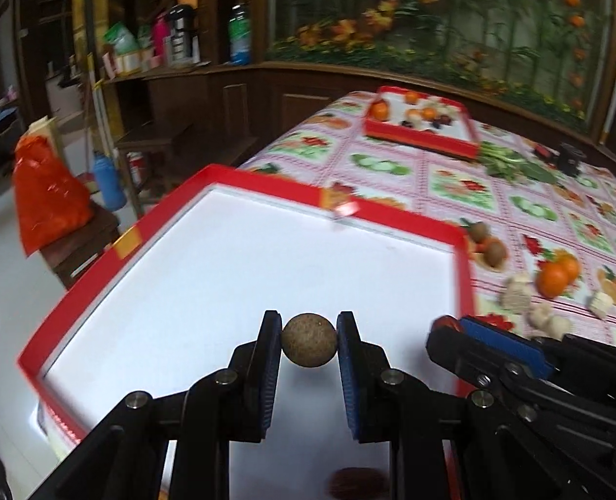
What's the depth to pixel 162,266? 22 centimetres
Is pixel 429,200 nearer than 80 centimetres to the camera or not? yes
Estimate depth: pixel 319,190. 27 centimetres
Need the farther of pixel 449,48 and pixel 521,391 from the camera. pixel 449,48
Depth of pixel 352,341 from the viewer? 10 centimetres
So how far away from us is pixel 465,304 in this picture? 19 centimetres
